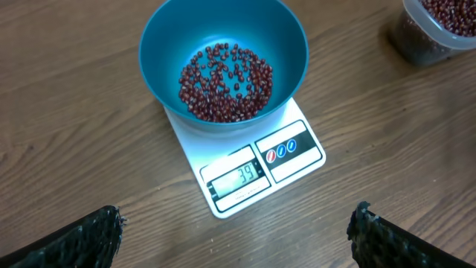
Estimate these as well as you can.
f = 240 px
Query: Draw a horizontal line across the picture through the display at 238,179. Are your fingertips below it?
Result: Yes.
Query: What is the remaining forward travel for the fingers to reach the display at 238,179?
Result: Depth-wise, along the approach, the display at 238,179 lies in front of the fingers by 16.0 cm.
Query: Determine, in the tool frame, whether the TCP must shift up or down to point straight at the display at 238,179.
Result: To aim directly at the display at 238,179, the end effector must shift, in its own frame, down.
